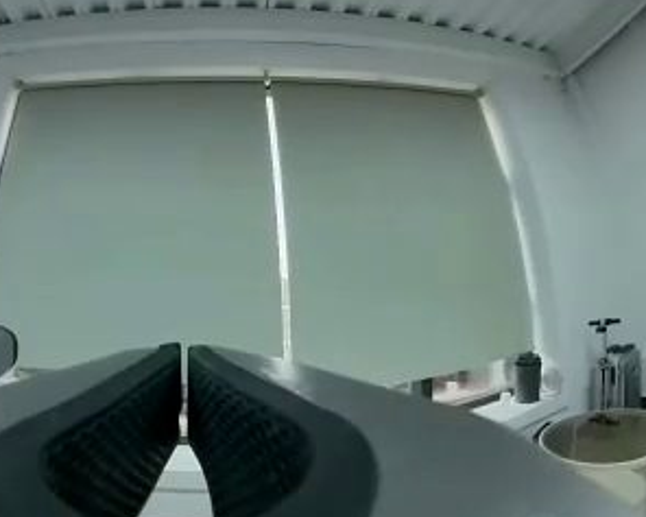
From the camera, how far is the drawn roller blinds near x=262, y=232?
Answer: 1.872 m
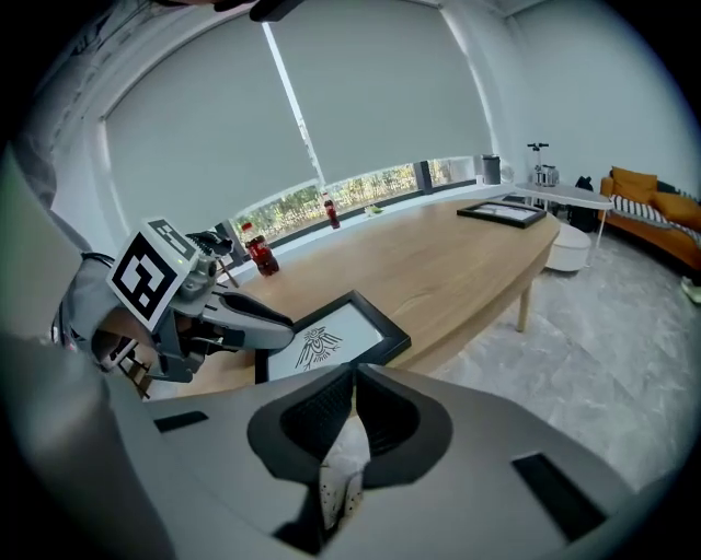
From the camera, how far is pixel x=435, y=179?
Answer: 1.405 m
